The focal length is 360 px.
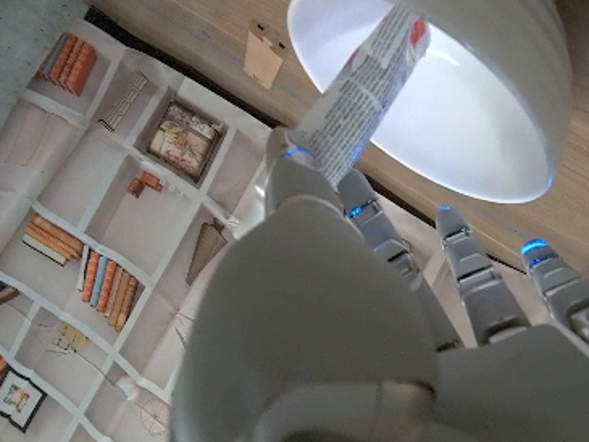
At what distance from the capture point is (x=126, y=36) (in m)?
0.953

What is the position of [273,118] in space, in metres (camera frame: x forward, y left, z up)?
(0.766, 0.036, 0.188)

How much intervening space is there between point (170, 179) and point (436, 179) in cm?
69.9

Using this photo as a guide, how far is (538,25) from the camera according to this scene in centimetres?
11.4

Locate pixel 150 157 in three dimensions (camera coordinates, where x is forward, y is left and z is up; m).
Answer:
(0.834, 0.294, 0.119)

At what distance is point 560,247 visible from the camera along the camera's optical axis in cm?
35.7

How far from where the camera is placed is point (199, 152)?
0.817 metres

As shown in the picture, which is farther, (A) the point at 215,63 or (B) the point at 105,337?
(B) the point at 105,337

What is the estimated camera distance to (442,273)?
24.84 inches

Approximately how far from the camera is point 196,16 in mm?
508

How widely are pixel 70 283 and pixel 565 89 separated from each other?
37.06 inches

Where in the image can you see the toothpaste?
(354,95)

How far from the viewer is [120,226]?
843 mm

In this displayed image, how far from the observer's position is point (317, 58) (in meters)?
0.198

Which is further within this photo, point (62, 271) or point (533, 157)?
point (62, 271)

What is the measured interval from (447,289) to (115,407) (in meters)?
0.711

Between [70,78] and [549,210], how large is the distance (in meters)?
0.957

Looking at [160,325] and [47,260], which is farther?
[47,260]
